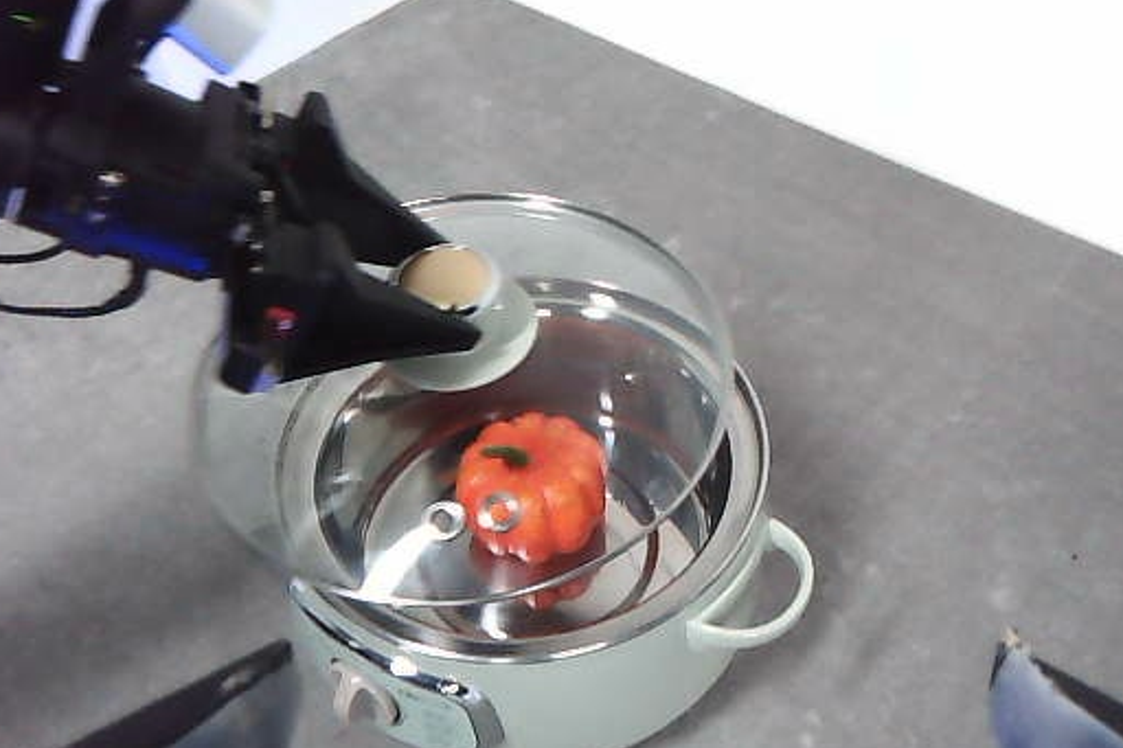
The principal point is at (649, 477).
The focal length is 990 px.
(1) Taking the camera as the origin, where is the lid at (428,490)? Express it as x, y, z in centimetres along x right, y down, z forward.
Solution: (-12.8, 0.8, 57.2)
(2) What are the camera-frame x, y, z coordinates of the orange pumpkin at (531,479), in centimetres? The axes are x right, y down, z forward.
Solution: (-5.9, 0.1, 49.3)
